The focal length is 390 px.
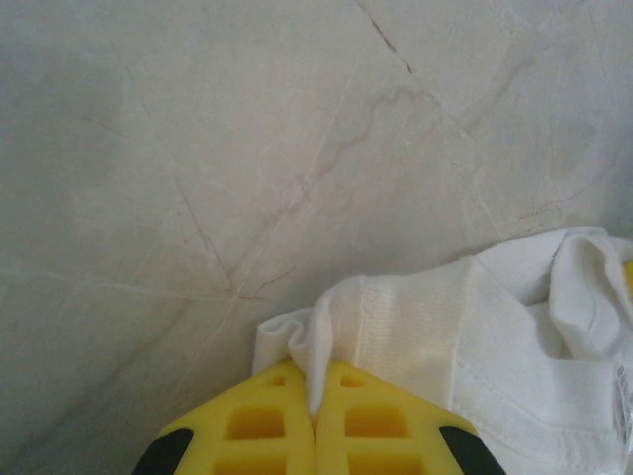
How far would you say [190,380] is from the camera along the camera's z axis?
81 mm

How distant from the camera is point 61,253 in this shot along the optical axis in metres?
0.062

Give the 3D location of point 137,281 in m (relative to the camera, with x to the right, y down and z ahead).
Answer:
(-0.031, 0.008, 0.070)

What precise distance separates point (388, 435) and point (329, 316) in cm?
2.7

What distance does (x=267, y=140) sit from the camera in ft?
0.258

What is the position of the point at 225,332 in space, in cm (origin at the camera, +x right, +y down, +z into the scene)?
(-1.8, 2.0, 8.3)

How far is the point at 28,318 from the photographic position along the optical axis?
0.062m

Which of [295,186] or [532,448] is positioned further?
[532,448]

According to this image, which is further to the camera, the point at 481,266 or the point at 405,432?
the point at 481,266

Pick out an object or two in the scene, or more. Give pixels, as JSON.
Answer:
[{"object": "t-shirt", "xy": [465, 327]}]

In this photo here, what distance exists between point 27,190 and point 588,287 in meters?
0.210

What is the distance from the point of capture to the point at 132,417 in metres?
0.075

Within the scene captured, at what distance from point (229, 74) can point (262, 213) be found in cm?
2.7

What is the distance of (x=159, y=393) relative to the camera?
0.255ft

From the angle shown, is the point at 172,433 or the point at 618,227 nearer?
the point at 172,433

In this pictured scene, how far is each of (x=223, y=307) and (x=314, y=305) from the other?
0.95 inches

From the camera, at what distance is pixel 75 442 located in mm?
70

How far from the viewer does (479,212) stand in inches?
5.08
